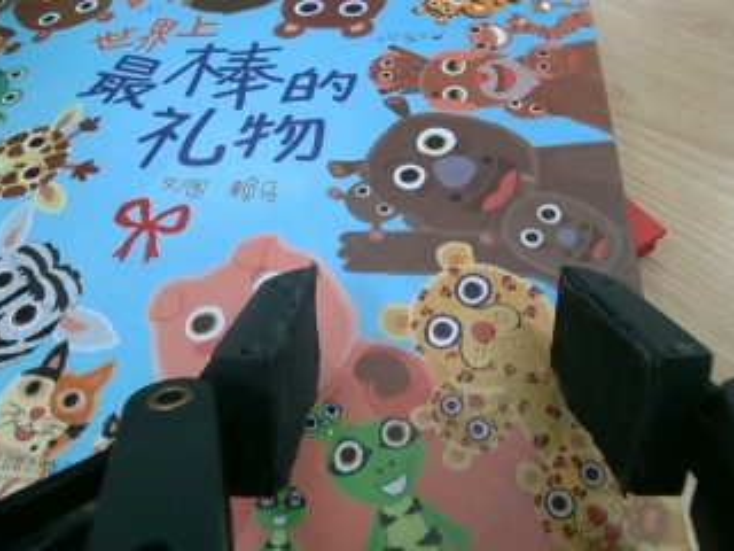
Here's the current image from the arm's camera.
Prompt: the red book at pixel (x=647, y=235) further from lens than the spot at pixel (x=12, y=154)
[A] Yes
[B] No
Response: [B] No

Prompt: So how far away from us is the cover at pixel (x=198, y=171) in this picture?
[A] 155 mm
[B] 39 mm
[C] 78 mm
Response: [A] 155 mm

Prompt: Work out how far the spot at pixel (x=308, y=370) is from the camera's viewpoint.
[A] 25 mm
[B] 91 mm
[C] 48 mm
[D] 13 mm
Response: [B] 91 mm

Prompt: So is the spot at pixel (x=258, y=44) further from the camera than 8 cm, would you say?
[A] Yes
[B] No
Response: [A] Yes

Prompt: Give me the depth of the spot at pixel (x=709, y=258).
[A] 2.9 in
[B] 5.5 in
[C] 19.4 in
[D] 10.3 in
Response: [B] 5.5 in

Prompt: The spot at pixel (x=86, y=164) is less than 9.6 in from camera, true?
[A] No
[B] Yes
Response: [B] Yes

